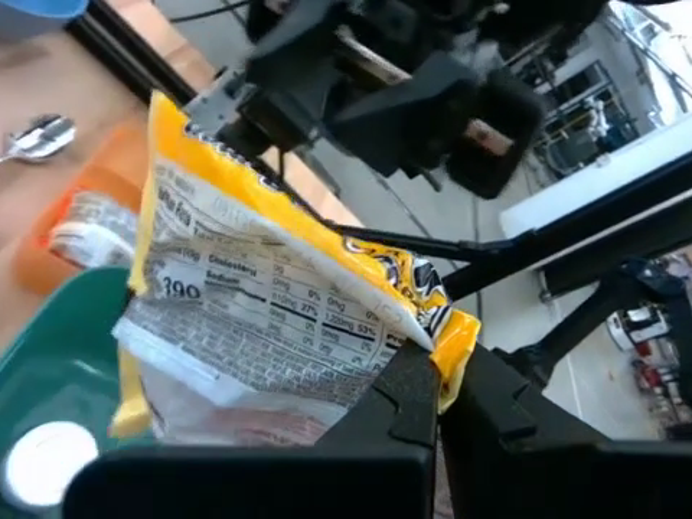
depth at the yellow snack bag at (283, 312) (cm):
10.6
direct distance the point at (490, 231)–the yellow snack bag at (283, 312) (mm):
4492
